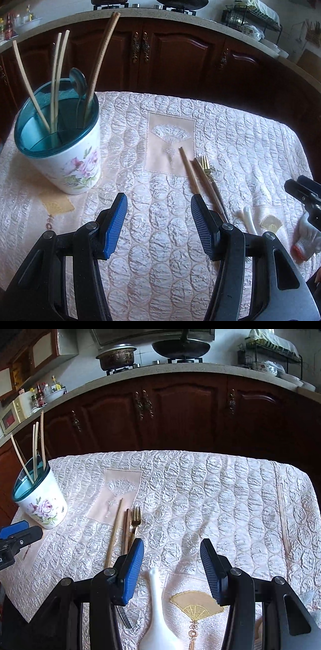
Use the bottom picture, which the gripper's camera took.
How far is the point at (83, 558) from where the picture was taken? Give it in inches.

roughly 8.8 inches

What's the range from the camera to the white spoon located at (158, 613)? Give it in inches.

roughly 5.8 inches

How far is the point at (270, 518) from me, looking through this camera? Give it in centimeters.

roughly 21.6 centimeters

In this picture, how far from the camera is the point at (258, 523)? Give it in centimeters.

roughly 22.1 centimeters

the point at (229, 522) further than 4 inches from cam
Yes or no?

yes

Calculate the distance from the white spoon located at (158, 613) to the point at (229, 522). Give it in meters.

roughly 0.183 meters

